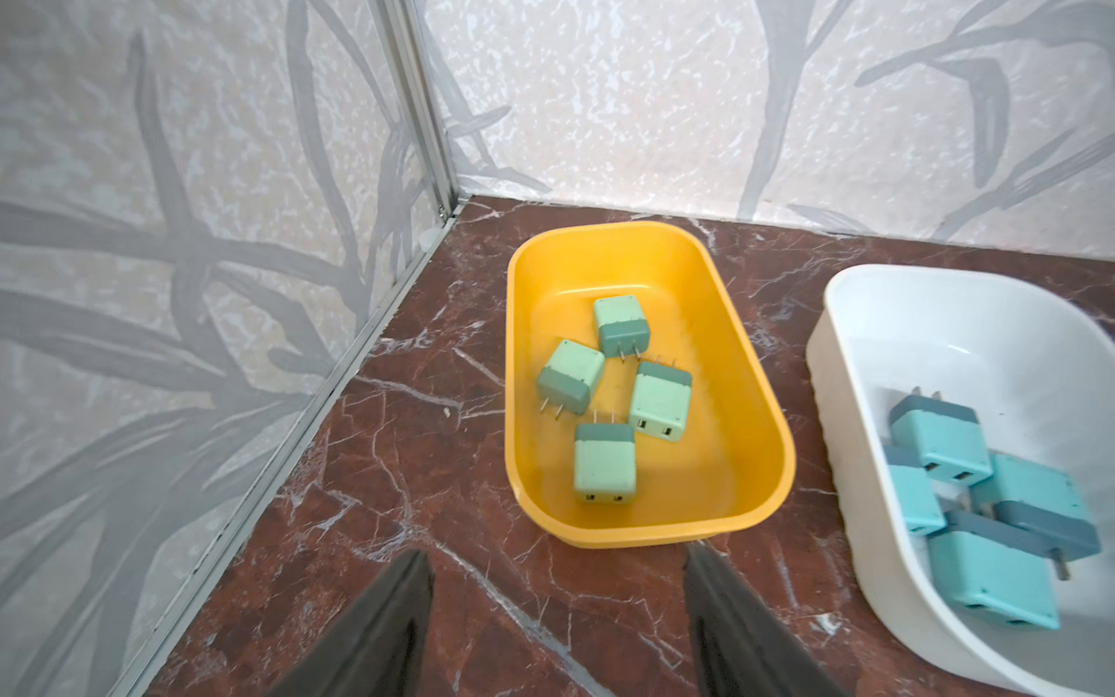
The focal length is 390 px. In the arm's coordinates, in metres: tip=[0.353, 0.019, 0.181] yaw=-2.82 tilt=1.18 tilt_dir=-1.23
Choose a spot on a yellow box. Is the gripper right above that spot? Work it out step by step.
Yellow box: at (712, 458)
Spot straight below the gripper: (567, 646)
Offset right in the picture: about 0.107 m
Offset up in the picture: about 0.102 m
Picture right, in the arm's axes = (cos(yaw), sin(yaw)) = (cos(-2.82), sin(-2.82)) = (-0.949, -0.316)
Picture up, in the arm's axes = (-sin(yaw), cos(yaw)) = (0.316, -0.949)
Move = offset right * picture right + offset up * picture up = 0.107 * (-0.949, -0.316) + 0.102 * (0.316, -0.949) = (-0.069, -0.131) m
New position = tip + move = (0.353, 0.019) + (-0.069, -0.131) = (0.284, -0.112) m
Length of the move = sqrt((-0.069)^2 + (-0.131)^2) = 0.148 m
Lined up (within 0.02 m)? 0.148 >= 0.02, so no
